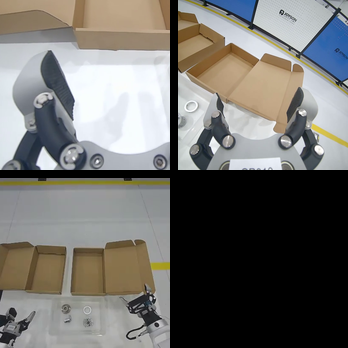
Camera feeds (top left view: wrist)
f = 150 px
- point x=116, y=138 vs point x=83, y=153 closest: Point x=83, y=153
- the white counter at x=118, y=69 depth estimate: 30.6 cm
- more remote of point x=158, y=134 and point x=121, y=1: Point x=121, y=1
